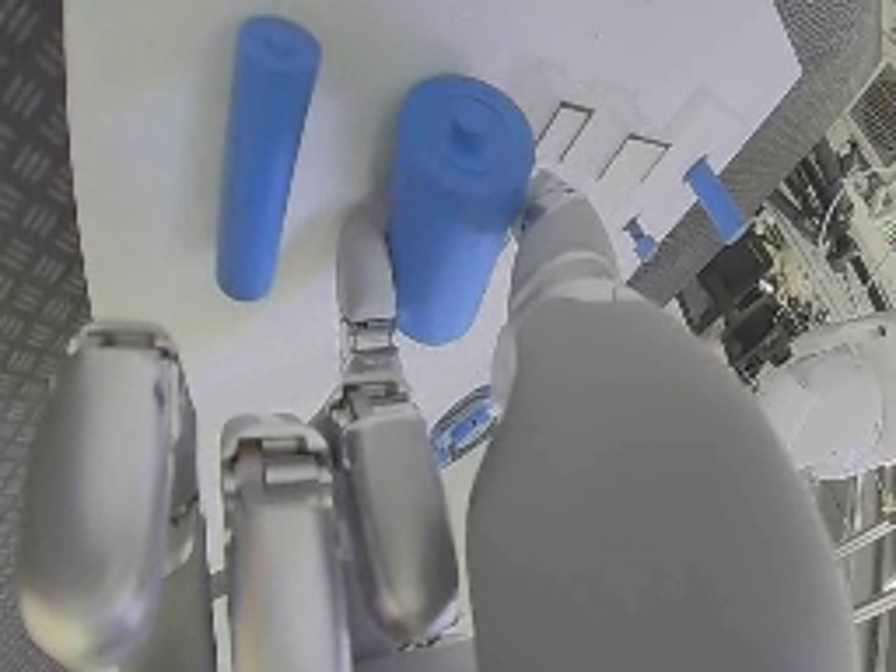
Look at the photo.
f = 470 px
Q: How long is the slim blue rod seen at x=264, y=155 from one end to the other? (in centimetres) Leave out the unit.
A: 4.9
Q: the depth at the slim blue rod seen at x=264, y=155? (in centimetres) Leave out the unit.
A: 7.7
